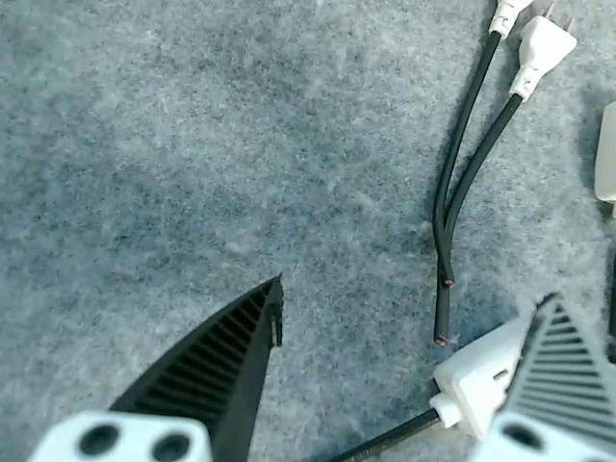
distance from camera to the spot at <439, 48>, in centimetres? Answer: 26.9 centimetres
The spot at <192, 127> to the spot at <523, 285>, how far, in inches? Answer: 8.4 inches
